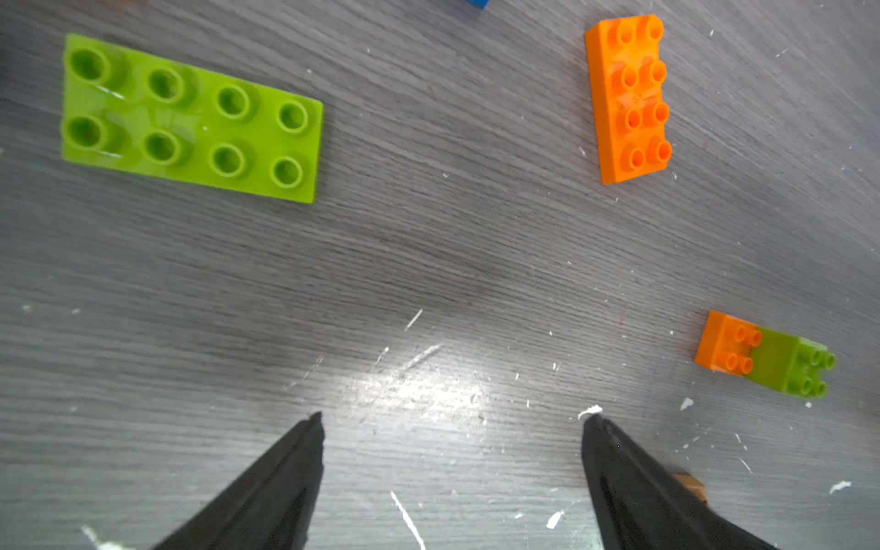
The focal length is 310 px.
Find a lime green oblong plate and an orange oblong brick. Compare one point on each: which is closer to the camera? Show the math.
Lime green oblong plate: pixel (189, 119), depth ≈ 8.9 cm
Orange oblong brick: pixel (628, 100), depth ≈ 13.7 cm
Compare the depths: 8.9 < 13.7
Answer: lime green oblong plate
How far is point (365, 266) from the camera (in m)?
0.12
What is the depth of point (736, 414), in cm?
20.9
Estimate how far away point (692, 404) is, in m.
0.19
